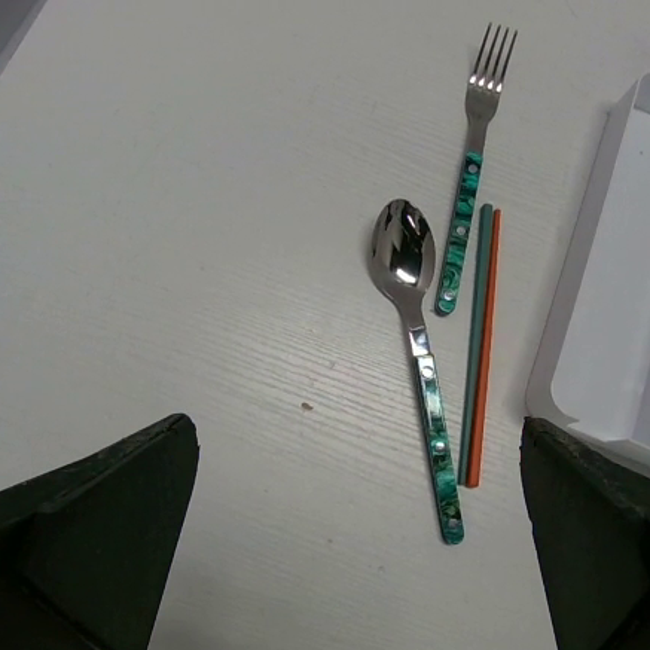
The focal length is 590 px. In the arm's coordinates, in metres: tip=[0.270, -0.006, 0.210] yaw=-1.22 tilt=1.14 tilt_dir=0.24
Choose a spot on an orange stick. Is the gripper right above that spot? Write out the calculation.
Orange stick: at (496, 238)
Where the gripper would land: (292, 473)
Offset right in the picture ~ 0.131 m
Offset up in the picture ~ 0.159 m
Picture right, in the arm's axes = (cos(yaw), sin(yaw)) = (cos(-1.22), sin(-1.22)) = (0.344, -0.939)
Picture up, in the arm's axes = (-sin(yaw), cos(yaw)) = (0.939, 0.344)
Move = offset right * picture right + offset up * picture up = 0.131 * (0.344, -0.939) + 0.159 * (0.939, 0.344) = (0.194, -0.068) m
Target = tip + move = (0.270, -0.006) + (0.194, -0.068) = (0.464, -0.074) m
Length of the move = sqrt(0.194**2 + (-0.068)**2) = 0.206 m
Lined up (within 0.02 m)? 0.206 >= 0.02, so no
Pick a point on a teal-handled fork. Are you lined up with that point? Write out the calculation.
Teal-handled fork: at (485, 85)
Where the gripper would land: (292, 473)
Offset right in the picture ~ 0.127 m
Offset up in the picture ~ 0.278 m
Picture right, in the arm's axes = (cos(yaw), sin(yaw)) = (cos(-1.22), sin(-1.22)) = (0.344, -0.939)
Picture up, in the arm's axes = (-sin(yaw), cos(yaw)) = (0.939, 0.344)
Move = offset right * picture right + offset up * picture up = 0.127 * (0.344, -0.939) + 0.278 * (0.939, 0.344) = (0.305, -0.024) m
Target = tip + move = (0.270, -0.006) + (0.305, -0.024) = (0.575, -0.030) m
Length of the move = sqrt(0.305**2 + (-0.024)**2) = 0.306 m
Lined up (within 0.02 m)? 0.306 >= 0.02, so no
